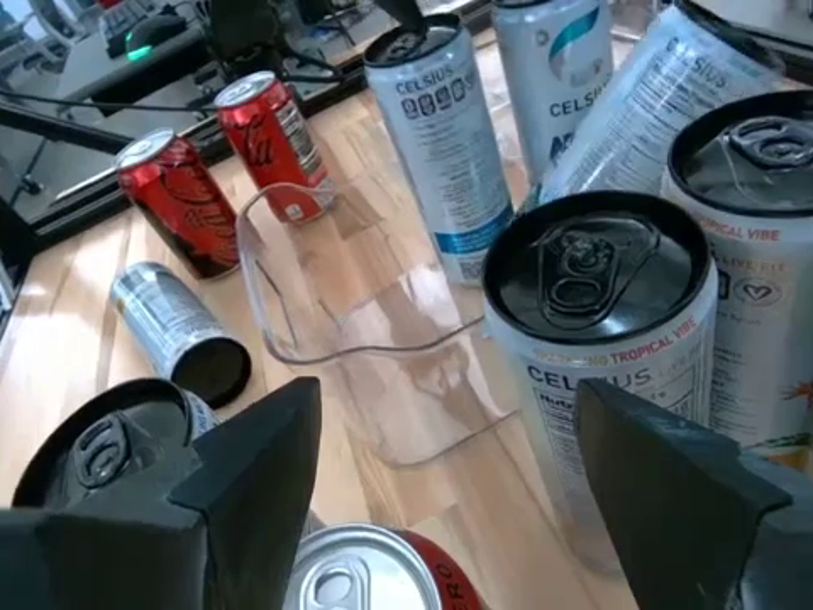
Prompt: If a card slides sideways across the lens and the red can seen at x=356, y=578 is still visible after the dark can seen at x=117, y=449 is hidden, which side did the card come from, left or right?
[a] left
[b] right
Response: [a]

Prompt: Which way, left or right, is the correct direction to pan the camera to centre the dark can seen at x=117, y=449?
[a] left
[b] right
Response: [a]

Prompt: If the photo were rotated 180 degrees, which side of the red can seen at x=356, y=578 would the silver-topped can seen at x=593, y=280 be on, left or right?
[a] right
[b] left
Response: [b]

